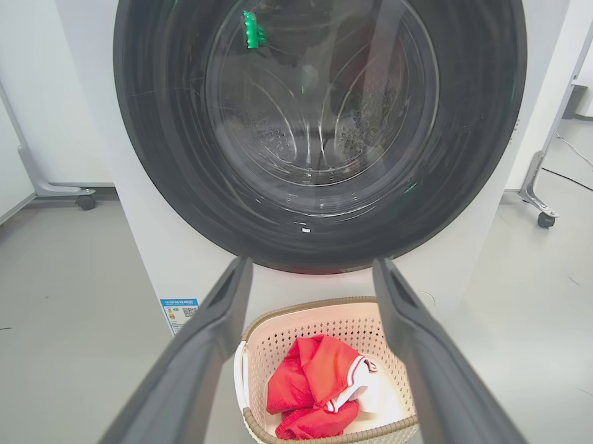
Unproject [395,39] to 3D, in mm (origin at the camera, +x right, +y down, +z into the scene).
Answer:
(116, -215, 339)

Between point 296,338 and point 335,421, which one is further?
point 296,338

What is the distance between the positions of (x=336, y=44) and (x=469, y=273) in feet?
1.417

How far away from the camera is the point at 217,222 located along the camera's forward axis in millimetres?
425

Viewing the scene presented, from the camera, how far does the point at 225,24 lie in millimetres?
333

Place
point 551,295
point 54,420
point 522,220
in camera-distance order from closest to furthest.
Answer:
point 54,420 < point 551,295 < point 522,220

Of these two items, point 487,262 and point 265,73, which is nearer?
point 265,73

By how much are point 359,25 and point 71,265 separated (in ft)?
2.942

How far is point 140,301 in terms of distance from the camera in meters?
0.710

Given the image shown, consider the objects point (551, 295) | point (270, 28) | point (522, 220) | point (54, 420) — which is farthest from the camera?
point (522, 220)

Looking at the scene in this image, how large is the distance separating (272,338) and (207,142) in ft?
1.059

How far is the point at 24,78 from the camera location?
2.588ft

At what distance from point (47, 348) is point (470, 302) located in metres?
0.901

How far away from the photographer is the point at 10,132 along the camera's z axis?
84.4 centimetres

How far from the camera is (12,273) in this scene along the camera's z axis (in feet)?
2.600

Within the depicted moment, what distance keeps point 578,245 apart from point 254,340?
1045mm

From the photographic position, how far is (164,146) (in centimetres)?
36.2

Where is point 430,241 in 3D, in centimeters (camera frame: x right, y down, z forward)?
(21.7, 3.2, 47.3)

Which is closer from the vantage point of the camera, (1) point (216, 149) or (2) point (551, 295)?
(1) point (216, 149)

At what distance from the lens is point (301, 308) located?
0.503 metres

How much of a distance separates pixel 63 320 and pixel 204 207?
507 millimetres

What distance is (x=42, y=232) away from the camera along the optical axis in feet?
3.152

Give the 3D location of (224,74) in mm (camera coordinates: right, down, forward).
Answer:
(-87, -179, 366)
